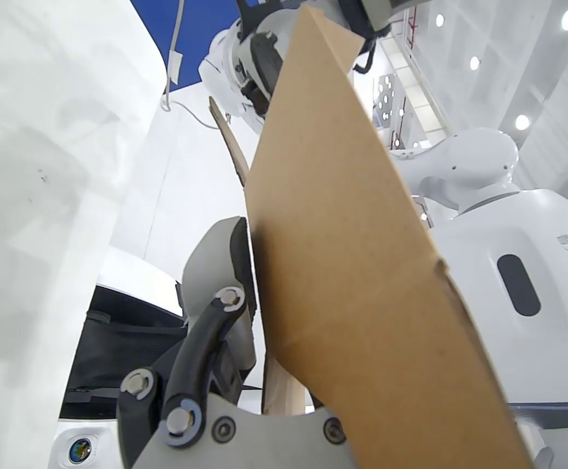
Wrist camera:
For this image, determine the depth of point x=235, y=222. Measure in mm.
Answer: approx. 116 mm
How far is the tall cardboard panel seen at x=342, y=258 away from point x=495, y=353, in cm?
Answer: approx. 32.2 cm
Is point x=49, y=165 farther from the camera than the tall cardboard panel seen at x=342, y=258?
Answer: yes
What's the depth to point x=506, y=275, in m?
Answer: approx. 0.284 m
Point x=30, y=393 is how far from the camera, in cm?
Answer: approx. 19.6 cm
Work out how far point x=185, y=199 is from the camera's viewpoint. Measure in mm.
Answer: approx. 1758 mm
